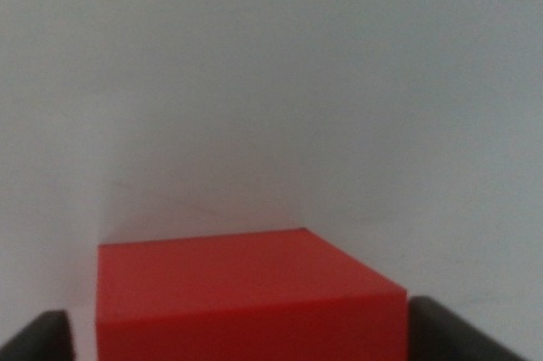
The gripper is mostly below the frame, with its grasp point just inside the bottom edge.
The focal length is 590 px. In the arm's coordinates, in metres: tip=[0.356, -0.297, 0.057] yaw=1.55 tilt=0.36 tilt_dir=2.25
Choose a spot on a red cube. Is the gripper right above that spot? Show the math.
Red cube: at (250, 330)
Where the gripper would land: (243, 353)
Error right in the picture ≈ -0.005 m
Error up in the picture ≈ 0.012 m
Picture right, in the arm's axes = (cos(yaw), sin(yaw)) = (cos(1.55), sin(1.55)) = (0.021, 1.000)
Picture up, in the arm's axes = (-sin(yaw), cos(yaw)) = (-1.000, 0.021)
Move = error right · picture right + error up · picture up = -0.005 · (0.021, 1.000) + 0.012 · (-1.000, 0.021) = (-0.012, -0.005) m
Target = tip + move = (0.356, -0.297) + (-0.012, -0.005) = (0.344, -0.302) m
Distance to move = √((-0.012)² + (-0.005)²) = 0.013 m
Lined up (within 0.02 m)? 0.013 < 0.02, so yes
